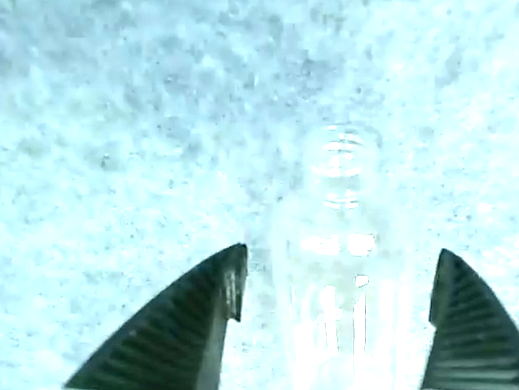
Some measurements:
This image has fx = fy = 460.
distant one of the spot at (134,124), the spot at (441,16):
the spot at (134,124)
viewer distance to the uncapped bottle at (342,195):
14.8 centimeters
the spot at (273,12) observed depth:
12.1 centimeters
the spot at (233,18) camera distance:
12.4 centimeters
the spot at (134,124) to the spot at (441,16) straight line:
9.4 centimeters
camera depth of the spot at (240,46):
12.7 centimeters
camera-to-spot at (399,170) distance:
14.1 centimeters
